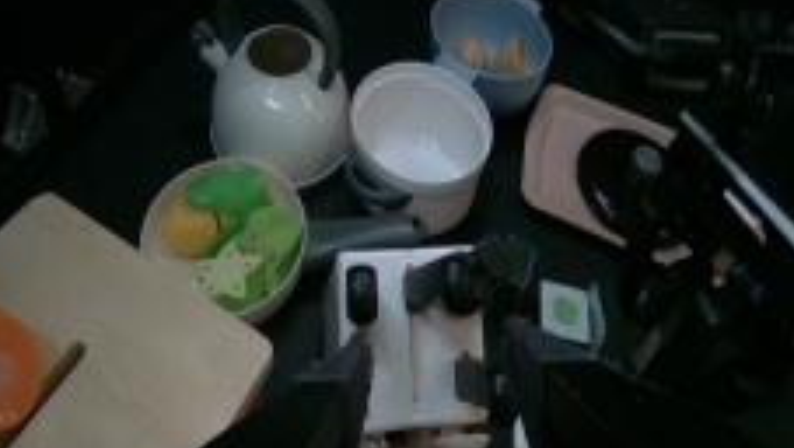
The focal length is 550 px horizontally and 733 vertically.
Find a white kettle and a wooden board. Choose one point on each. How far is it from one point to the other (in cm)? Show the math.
White kettle: at (281, 103), depth: about 42.2 cm
Wooden board: at (159, 369), depth: about 23.8 cm
Difference across the image: about 12.9 cm
Depth difference = 42.2 - 23.8 = 18.4 cm
Straight-line distance = sqrt(difference across the image^2 + depth difference^2) = sqrt(12.9^2 + 18.4^2) = 22.5 cm
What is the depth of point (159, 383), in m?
0.235
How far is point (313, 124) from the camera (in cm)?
43.2
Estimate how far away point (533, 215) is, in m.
0.467
